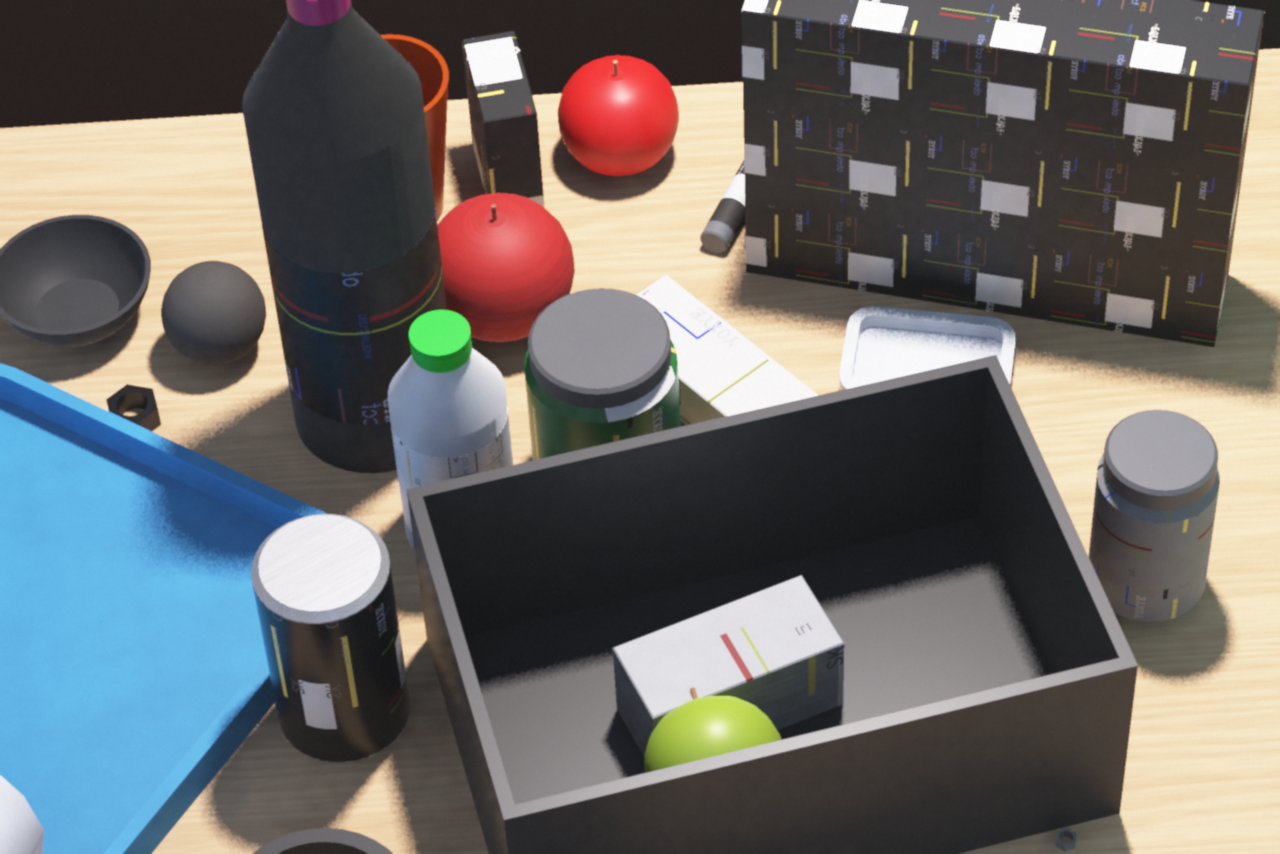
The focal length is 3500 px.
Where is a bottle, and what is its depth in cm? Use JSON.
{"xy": [446, 408], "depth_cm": 172.6}
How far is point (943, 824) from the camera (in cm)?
166.2
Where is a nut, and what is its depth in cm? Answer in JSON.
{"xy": [136, 401], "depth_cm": 188.5}
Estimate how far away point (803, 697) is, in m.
1.721
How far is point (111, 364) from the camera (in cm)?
191.1
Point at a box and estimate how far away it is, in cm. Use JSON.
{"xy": [737, 659], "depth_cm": 169.8}
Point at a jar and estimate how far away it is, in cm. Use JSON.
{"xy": [599, 372], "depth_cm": 175.9}
